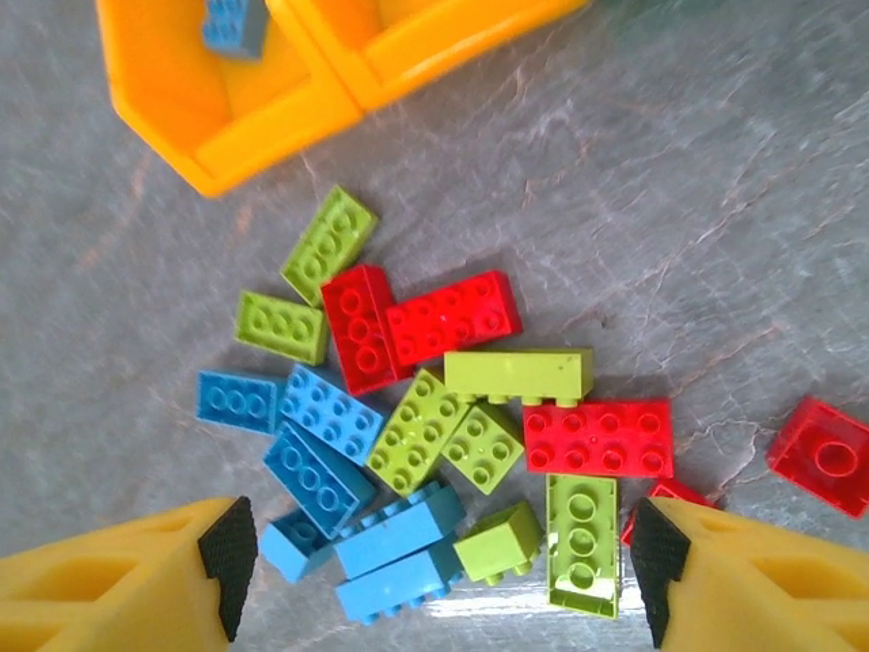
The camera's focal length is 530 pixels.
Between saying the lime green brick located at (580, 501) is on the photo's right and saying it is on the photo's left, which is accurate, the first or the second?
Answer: The first
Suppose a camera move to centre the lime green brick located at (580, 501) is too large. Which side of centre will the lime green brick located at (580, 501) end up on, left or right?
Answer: Left
